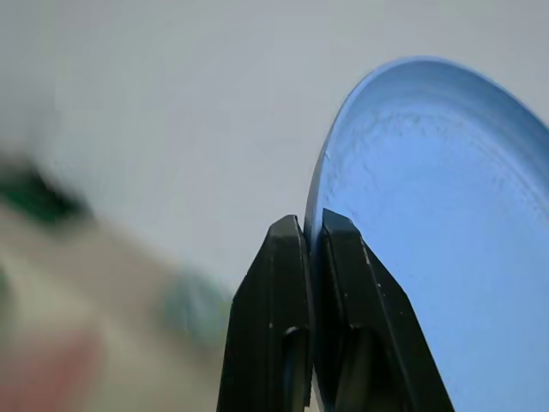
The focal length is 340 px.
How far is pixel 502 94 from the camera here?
0.18m

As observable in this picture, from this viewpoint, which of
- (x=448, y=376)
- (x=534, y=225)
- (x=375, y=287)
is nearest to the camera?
(x=375, y=287)

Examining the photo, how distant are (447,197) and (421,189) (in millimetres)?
17

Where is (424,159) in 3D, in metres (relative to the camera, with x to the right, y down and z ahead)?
(0.068, -0.020, 0.148)

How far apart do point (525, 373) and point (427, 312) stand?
4.8 centimetres

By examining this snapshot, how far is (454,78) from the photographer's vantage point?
16.5 centimetres

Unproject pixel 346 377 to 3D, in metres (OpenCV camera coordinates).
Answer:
(0.015, 0.033, 0.064)

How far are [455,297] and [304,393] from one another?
3.98 inches

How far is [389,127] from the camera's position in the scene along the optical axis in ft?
0.47

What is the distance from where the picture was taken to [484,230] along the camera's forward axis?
0.16 meters

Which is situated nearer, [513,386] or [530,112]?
[513,386]

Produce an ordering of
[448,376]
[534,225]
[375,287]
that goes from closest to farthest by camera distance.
[375,287]
[448,376]
[534,225]

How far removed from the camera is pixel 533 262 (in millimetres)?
170

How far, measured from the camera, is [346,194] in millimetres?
127

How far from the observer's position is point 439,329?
0.418 feet

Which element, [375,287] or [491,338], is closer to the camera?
[375,287]

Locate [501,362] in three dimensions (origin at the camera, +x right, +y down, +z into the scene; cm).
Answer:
(9.1, 6.2, 13.2)

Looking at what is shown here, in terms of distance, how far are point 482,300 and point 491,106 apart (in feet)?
0.35

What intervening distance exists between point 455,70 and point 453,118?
0.02m

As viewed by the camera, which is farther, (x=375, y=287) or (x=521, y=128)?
(x=521, y=128)

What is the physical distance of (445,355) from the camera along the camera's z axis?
4.85 inches

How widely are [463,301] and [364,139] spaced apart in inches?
3.06

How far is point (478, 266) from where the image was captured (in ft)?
0.49
